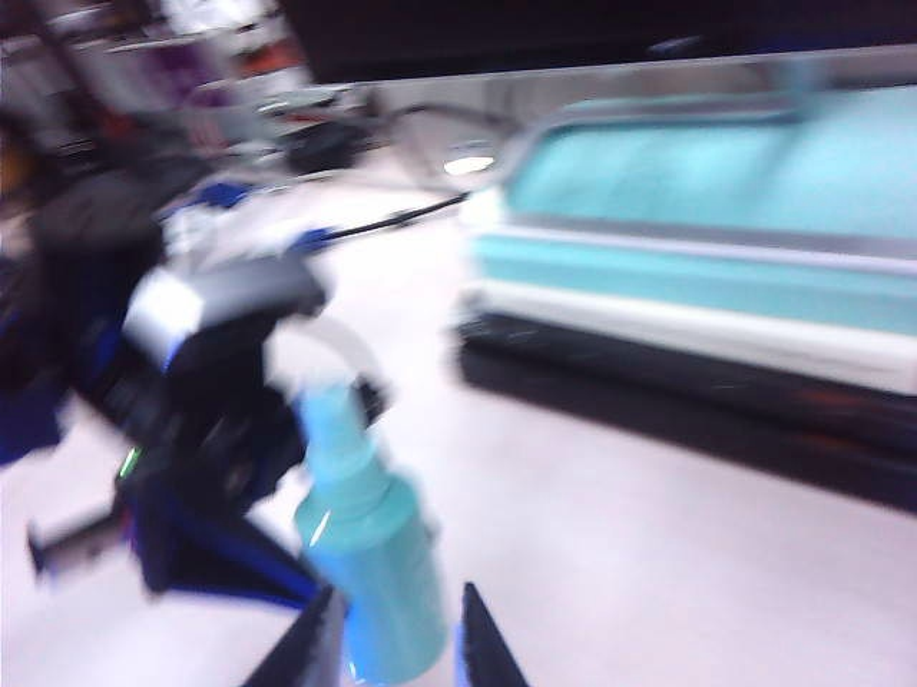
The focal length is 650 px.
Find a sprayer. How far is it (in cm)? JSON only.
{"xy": [376, 558], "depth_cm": 22.5}
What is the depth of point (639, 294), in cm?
36.6
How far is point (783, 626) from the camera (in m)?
0.299
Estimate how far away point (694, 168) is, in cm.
39.6
